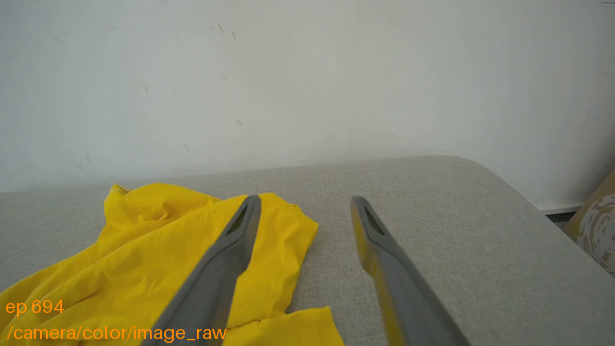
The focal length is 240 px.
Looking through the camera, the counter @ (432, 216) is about 287 millimeters away.
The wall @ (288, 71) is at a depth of 411 millimeters.
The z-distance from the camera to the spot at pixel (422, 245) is 254 millimeters.
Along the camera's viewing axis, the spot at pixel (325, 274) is 233 millimeters out.
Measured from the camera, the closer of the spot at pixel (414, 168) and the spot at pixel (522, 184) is the spot at pixel (414, 168).
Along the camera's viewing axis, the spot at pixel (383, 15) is 361 millimeters out.
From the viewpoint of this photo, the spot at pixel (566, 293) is 208 millimeters away.
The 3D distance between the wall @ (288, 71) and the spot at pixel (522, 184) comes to 634 millimeters.
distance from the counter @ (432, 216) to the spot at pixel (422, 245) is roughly 50 millimeters
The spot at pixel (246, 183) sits 377 millimeters from the camera.
